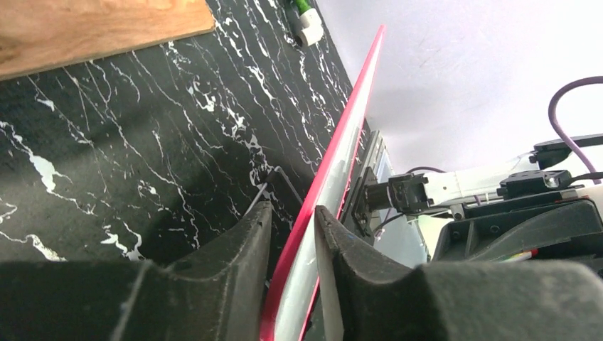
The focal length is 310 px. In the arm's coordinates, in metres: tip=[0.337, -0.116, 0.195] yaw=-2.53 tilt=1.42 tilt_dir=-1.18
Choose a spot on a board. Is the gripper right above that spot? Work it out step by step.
Board: pixel (57, 32)
Spot straight below the gripper: (100, 247)
Offset right in the image ≈ -0.078 m
Offset up in the image ≈ 0.151 m
Image right, in the arm's axes = (cos(yaw), sin(yaw)) = (cos(-2.53), sin(-2.53)) = (-0.819, -0.574)
Image up, in the arm's axes = (-sin(yaw), cos(yaw)) = (0.574, -0.819)
Move = offset right × image right + offset up × image up = -0.078 × (-0.819, -0.574) + 0.151 × (0.574, -0.819) = (0.151, -0.079) m
Goal = tip + move = (0.337, -0.116) + (0.151, -0.079) = (0.488, -0.195) m
Length of the move = √(0.151² + (-0.079)²) = 0.170 m
Lined up (within 0.02 m)? 0.170 ≥ 0.02, so no
